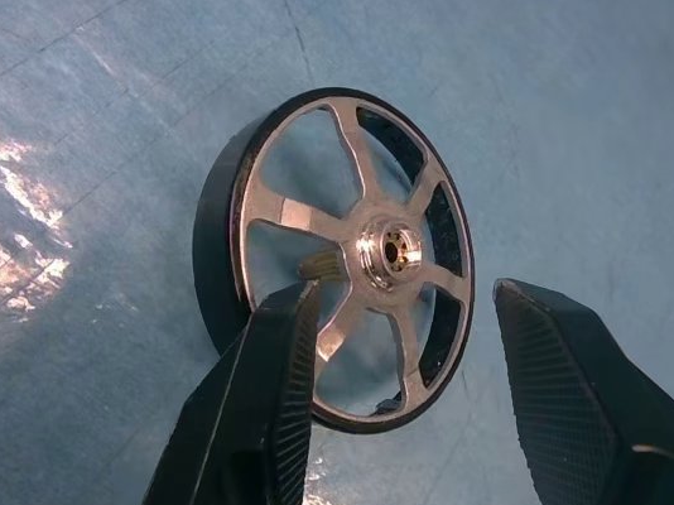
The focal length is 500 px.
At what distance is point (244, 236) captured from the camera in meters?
0.109

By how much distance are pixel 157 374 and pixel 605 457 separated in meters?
0.096

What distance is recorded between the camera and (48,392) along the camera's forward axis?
110mm

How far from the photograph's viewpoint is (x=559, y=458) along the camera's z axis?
73 mm

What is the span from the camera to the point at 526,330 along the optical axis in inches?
3.38

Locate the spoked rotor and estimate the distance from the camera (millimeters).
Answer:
(345, 255), 122 millimeters

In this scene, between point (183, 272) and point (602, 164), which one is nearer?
point (183, 272)

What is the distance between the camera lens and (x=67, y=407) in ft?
0.366

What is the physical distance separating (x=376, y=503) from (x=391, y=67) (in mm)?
143

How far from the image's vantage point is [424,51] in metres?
0.187

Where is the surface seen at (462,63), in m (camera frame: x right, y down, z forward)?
(0.051, -0.076, 0.197)

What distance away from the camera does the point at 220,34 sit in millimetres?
145

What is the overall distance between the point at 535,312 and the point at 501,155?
13.1cm

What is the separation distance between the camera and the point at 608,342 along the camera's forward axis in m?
0.072

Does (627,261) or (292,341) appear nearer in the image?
(292,341)

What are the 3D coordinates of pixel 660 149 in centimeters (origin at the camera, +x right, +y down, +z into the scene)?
(17.9, -5.7, 26.7)

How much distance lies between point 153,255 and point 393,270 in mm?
60

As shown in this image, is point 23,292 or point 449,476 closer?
point 23,292
